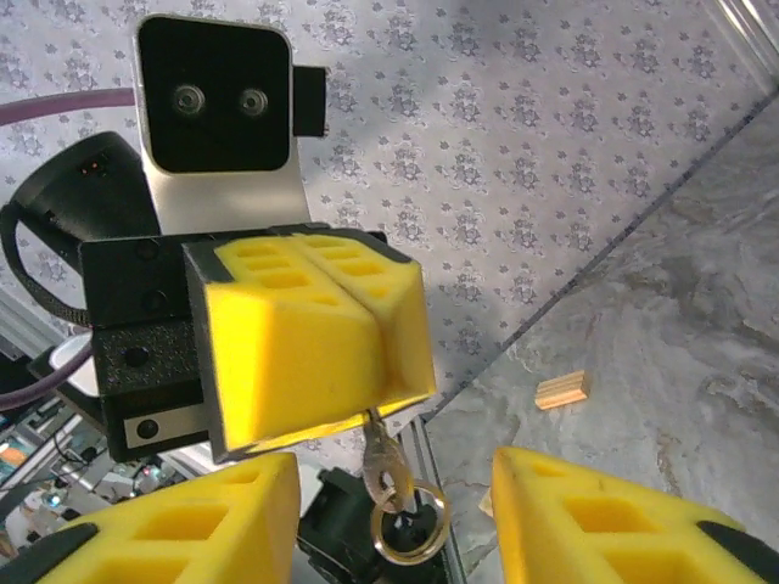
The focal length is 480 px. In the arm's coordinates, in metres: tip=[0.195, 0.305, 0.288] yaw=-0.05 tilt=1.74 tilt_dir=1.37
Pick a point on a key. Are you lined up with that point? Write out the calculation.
Key: pixel (380, 466)
Where the gripper would land if it went straight down: (396, 472)
Error right in the image ≈ -0.002 m
Error up in the image ≈ 0.001 m
Image right, in the arm's axes = (cos(yaw), sin(yaw)) = (cos(-0.05), sin(-0.05)) = (0.999, -0.050)
Image up, in the arm's axes = (-sin(yaw), cos(yaw)) = (0.050, 0.999)
Move = error right · image right + error up · image up = -0.002 · (0.999, -0.050) + 0.001 · (0.050, 0.999) = (-0.002, 0.001) m
Goal = tip + move = (0.195, 0.305) + (-0.002, 0.001) = (0.193, 0.306) m
Distance to move = √((-0.002)² + 0.001²) = 0.002 m
Lined up (within 0.02 m)? 0.002 < 0.02, so yes
